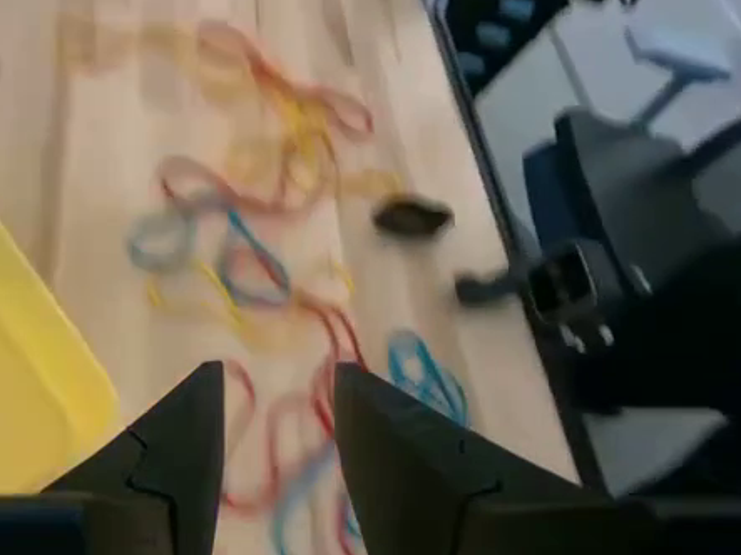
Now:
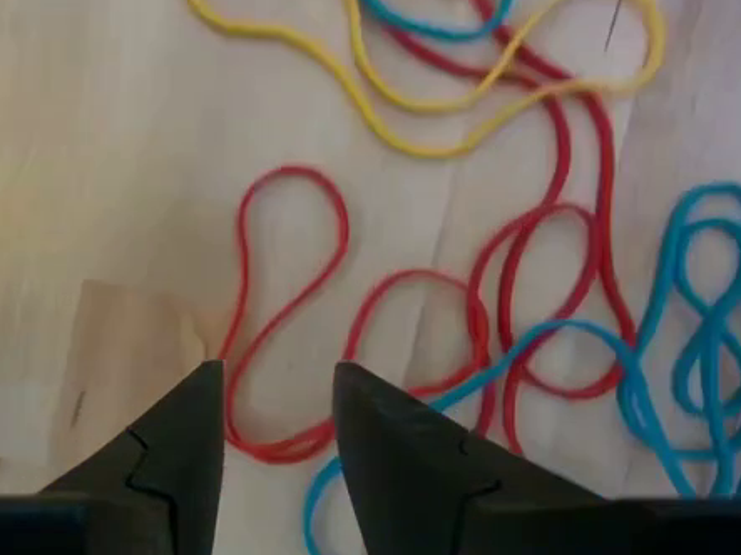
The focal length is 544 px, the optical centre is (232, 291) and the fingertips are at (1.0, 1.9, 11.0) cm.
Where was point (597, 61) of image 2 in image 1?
[332, 292]
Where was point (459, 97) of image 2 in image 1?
[278, 317]
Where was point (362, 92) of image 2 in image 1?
[238, 324]
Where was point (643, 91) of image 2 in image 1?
[352, 301]
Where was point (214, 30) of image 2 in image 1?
[166, 311]
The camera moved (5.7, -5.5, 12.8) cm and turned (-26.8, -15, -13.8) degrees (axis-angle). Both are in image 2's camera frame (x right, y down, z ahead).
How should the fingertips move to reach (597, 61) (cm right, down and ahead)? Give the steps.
Match in image 1: (332, 292)
Lens distortion: too large to triangulate
Depth ≈ 14.4 cm
Right of the camera ≈ 9.8 cm
Down from the camera ≈ -6.2 cm
From the fingertips = (right, down, depth) - fingertips = (9.8, -6.2, 14.4) - (1.0, 1.9, 11.0) = (8.8, -8.1, 3.4) cm
Between the fingers? no
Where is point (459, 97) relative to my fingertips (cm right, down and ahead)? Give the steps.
Match in image 1: (278, 317)
Lens distortion: small, but the shift is too small to rely on once the turn is undone
Depth ≈ 14.0 cm
Right of the camera = (x - centre x) · depth / focal length = (459 - 232) · 14.0 / 544 = 5.8 cm
Down from the camera = (y - centre y) · depth / focal length = (97 - 291) · 14.0 / 544 = -5.0 cm
From the fingertips = (right, down, depth) - fingertips = (5.8, -5.0, 14.0) - (1.0, 1.9, 11.0) = (4.8, -6.9, 3.0) cm
Between the fingers? no
